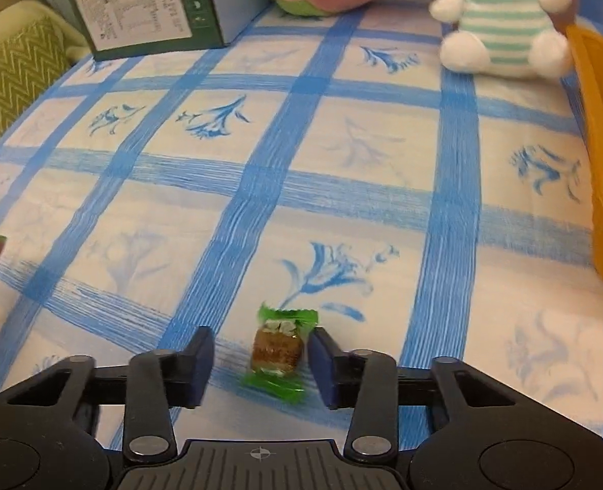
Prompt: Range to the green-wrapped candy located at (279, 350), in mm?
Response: 160 millimeters

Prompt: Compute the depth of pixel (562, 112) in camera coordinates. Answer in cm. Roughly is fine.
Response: 24 centimeters

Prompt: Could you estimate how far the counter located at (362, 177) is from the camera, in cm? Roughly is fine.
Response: 23 centimeters

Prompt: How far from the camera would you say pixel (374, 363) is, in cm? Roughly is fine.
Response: 9 centimeters

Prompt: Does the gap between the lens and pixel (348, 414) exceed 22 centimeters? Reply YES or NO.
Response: NO

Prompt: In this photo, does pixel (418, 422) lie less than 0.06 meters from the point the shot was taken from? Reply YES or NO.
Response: NO

